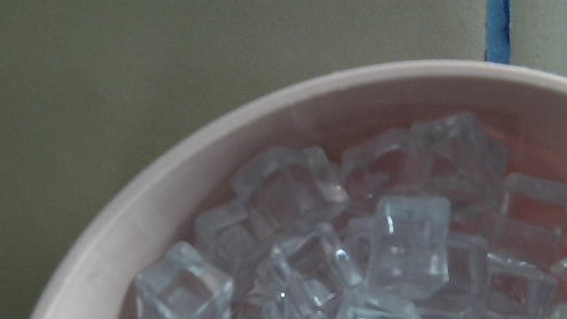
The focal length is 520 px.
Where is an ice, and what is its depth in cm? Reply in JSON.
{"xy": [408, 258], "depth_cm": 14.8}
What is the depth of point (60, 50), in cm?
19.8
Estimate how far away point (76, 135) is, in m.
0.202
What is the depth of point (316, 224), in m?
0.154
